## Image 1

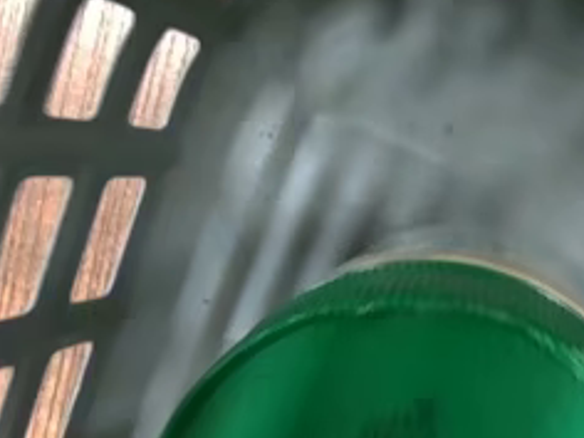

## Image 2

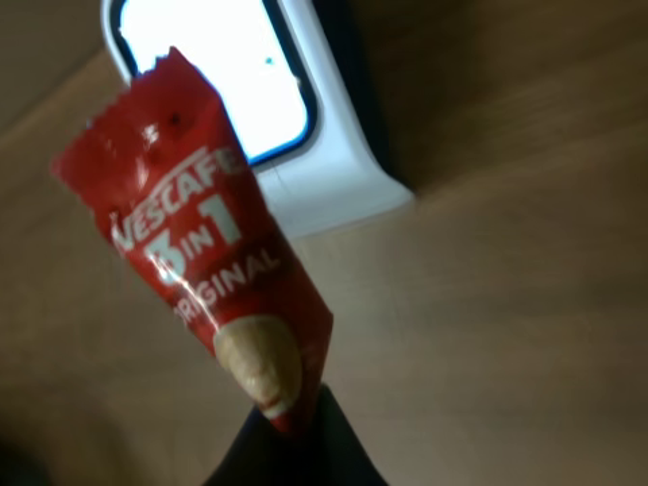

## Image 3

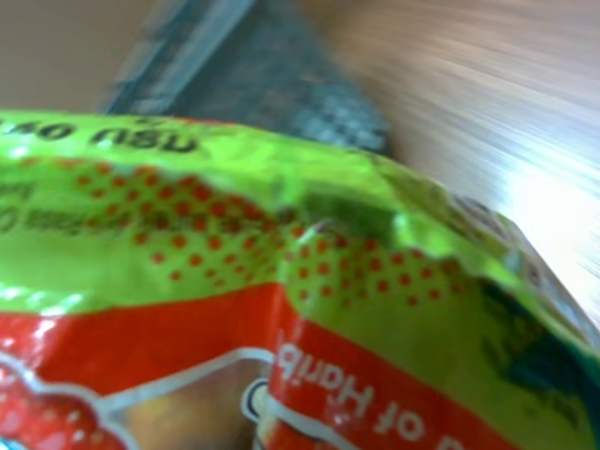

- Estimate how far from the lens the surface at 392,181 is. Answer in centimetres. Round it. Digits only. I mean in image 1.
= 17
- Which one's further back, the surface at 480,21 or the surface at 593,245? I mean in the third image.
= surface at 480,21
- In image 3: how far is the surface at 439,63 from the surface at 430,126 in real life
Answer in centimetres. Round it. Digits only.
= 11
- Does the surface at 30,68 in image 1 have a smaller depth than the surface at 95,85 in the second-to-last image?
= yes
